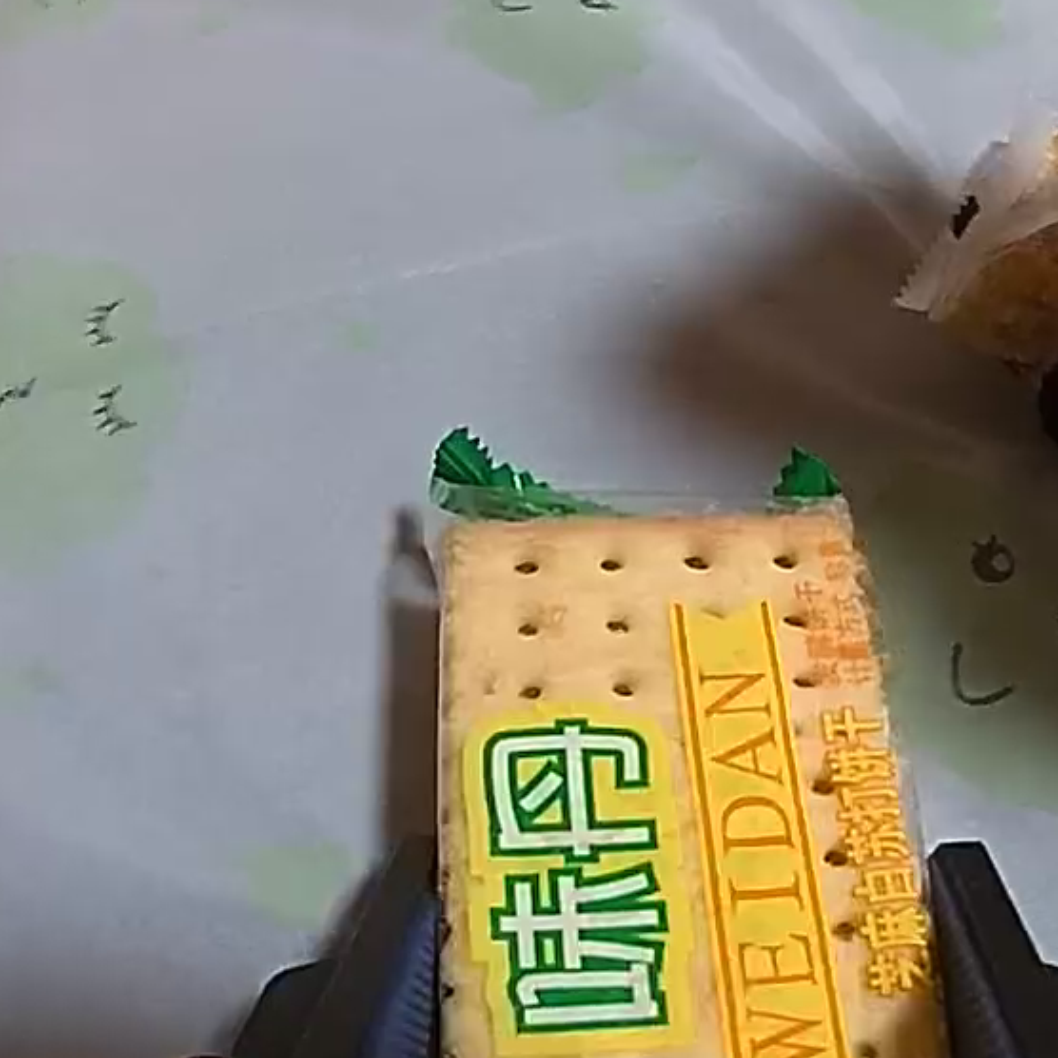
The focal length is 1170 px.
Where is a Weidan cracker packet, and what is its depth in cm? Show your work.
Location: (699, 940)
Endpoints: (445, 930), (921, 895)
Span in pixels = √((921 − 445)² + (930 − 895)²) = 477 px
Physical span ≈ 4.5 cm
Depth = focal length × physical span ÷ span in pixels = 1170 × 4.5 ÷ 477 = 11.0 cm
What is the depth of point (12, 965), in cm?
11.7
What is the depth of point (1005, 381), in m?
0.179
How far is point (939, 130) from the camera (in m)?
0.222
